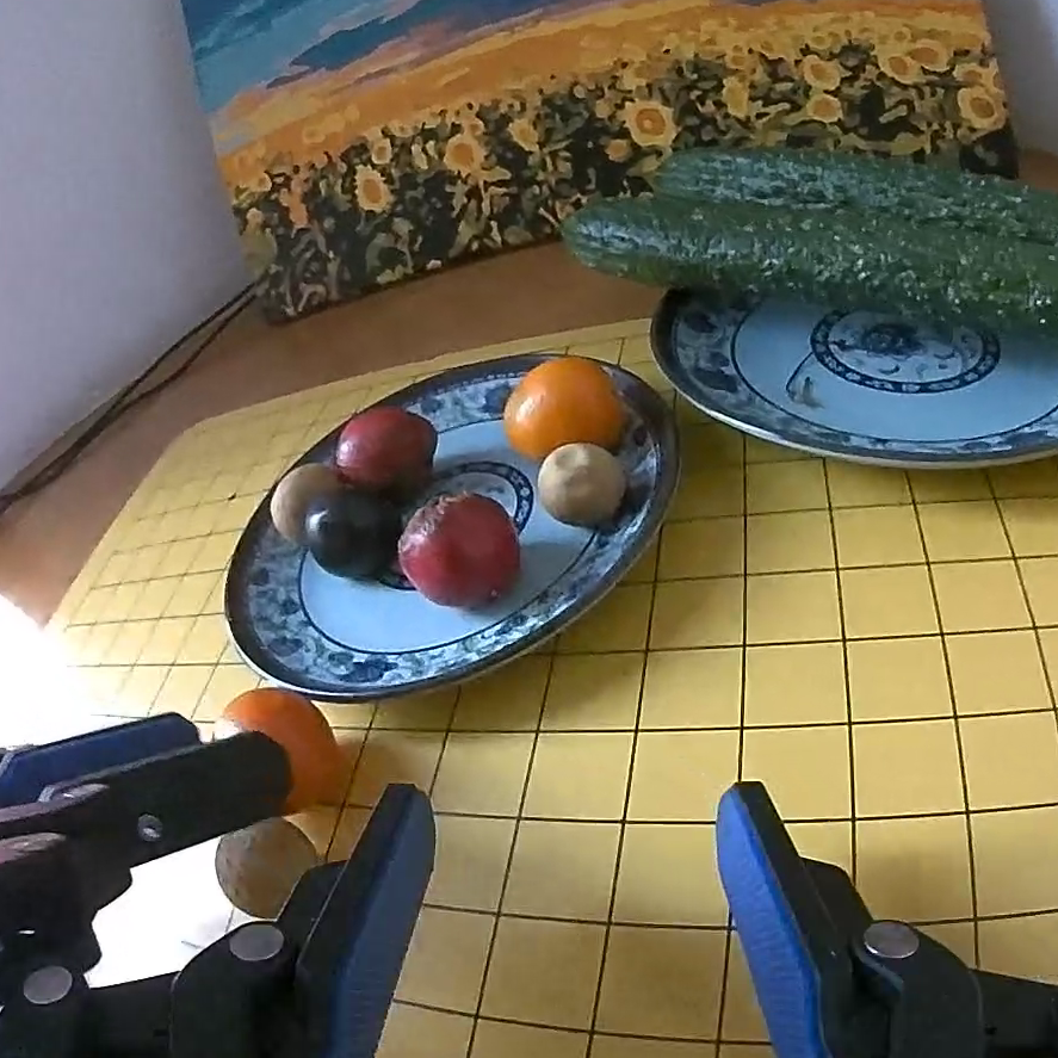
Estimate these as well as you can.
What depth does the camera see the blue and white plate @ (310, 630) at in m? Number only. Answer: 0.210
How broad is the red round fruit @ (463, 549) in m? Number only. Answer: 0.031
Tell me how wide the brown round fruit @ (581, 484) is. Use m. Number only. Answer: 0.023
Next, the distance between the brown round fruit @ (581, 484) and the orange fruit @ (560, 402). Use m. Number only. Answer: 0.031
